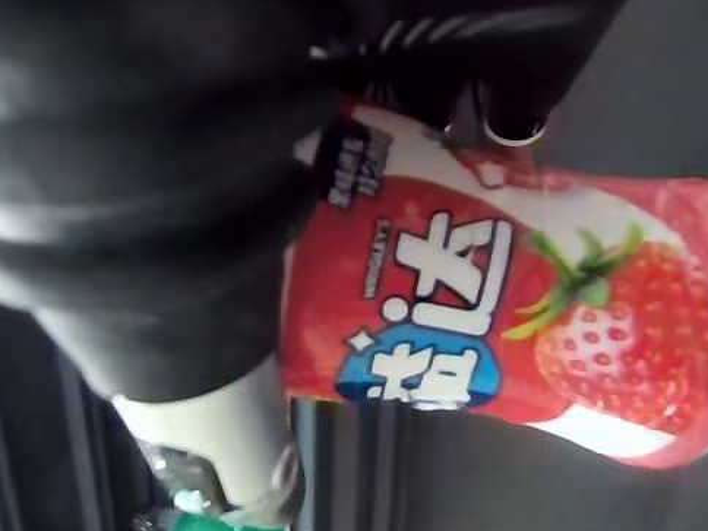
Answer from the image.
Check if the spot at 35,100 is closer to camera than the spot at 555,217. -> Yep
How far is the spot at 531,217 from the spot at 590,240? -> 1.2 centimeters
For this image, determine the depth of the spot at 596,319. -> 8.5 centimeters
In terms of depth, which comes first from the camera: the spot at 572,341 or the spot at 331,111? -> The spot at 331,111
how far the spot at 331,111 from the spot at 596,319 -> 6.3 centimeters
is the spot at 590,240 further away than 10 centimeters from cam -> Nope
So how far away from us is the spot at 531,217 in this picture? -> 8.5 centimeters
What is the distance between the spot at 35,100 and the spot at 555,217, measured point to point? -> 8.1 centimeters
